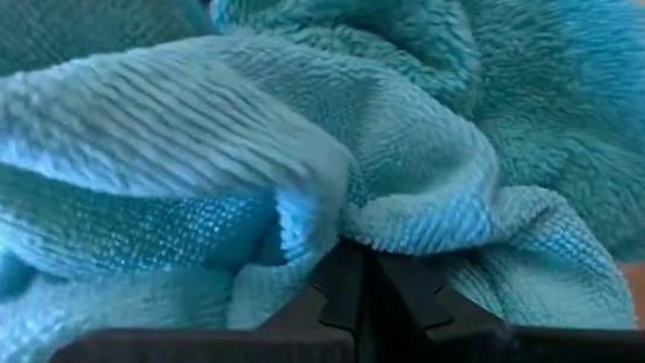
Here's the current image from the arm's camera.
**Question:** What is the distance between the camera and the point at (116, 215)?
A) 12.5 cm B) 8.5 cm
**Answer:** B

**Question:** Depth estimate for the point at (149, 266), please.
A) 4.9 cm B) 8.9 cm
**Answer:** B

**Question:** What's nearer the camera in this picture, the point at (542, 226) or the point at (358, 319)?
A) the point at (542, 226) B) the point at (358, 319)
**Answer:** B

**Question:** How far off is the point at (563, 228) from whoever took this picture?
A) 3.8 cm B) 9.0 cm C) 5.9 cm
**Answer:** B

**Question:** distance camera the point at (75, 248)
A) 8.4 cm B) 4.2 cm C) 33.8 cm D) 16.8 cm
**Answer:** A

